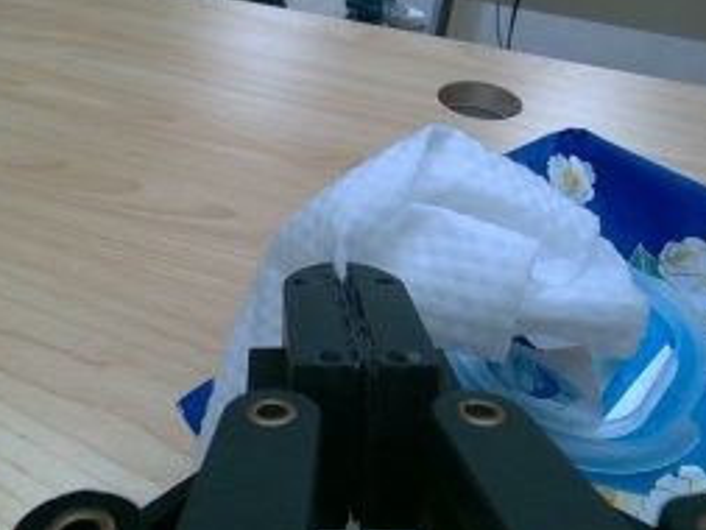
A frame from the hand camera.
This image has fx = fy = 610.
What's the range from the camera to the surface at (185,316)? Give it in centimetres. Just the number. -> 22.1
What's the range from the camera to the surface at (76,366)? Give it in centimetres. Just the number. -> 19.8
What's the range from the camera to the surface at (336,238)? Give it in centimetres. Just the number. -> 12.2
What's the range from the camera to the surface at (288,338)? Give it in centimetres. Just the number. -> 8.3
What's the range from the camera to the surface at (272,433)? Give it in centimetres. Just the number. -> 6.6
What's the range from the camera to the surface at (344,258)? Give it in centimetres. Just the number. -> 12.0
